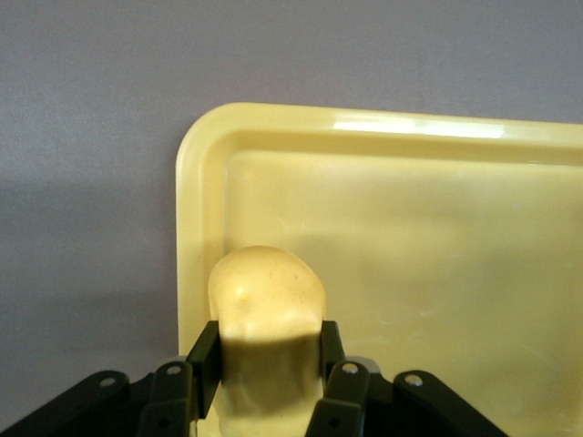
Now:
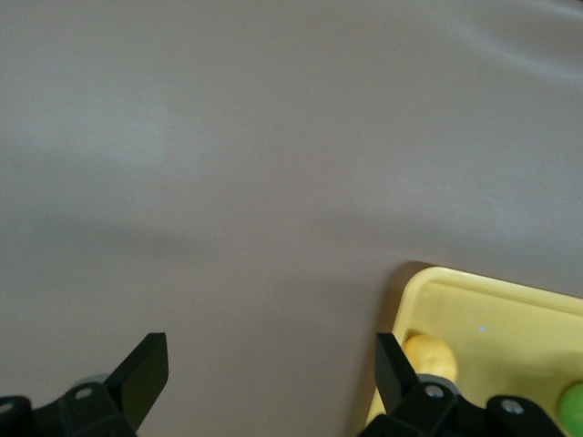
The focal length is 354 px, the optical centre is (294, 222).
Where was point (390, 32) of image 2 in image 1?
out of view
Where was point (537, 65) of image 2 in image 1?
out of view
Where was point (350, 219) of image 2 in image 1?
[45, 54]
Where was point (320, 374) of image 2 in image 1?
[82, 362]
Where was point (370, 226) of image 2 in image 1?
[91, 61]
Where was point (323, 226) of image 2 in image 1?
out of view
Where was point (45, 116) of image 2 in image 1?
out of view
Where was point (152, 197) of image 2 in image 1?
out of view
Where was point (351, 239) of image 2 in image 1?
[61, 95]
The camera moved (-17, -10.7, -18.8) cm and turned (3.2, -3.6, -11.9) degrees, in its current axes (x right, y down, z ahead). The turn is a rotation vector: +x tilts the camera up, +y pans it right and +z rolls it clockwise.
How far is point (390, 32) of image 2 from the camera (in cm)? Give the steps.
Match in image 1: out of view, so can't triangulate
Depth ≈ 38.1 cm
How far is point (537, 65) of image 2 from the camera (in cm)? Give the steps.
Match in image 1: out of view, so can't triangulate
Depth ≈ 38.6 cm
